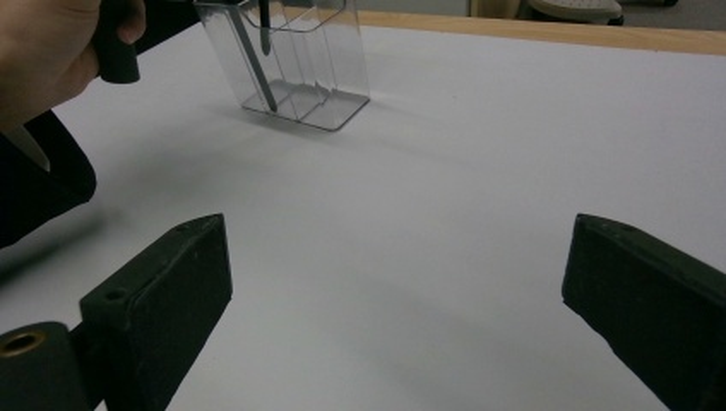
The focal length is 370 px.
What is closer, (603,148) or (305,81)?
(603,148)

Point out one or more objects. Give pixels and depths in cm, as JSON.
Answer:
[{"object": "holder", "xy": [295, 65], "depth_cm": 28.4}]

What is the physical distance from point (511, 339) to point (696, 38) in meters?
0.391

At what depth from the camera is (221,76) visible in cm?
43.8

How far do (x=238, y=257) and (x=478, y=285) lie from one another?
14.7cm

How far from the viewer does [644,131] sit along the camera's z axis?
0.257 meters

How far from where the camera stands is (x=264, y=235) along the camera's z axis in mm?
248

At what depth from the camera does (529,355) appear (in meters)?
0.168

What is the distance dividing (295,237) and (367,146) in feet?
0.323

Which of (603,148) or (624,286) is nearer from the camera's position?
(624,286)

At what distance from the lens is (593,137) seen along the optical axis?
260 mm

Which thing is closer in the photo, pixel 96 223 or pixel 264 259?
pixel 264 259

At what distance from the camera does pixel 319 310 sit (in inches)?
7.95

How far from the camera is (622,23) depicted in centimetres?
155.5

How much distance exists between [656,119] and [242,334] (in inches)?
12.23

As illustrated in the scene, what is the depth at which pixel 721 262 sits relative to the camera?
0.183 metres

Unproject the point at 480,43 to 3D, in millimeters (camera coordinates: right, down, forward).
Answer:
(123, -168, 386)

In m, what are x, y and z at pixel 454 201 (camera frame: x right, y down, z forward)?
(0.060, -0.002, 0.241)
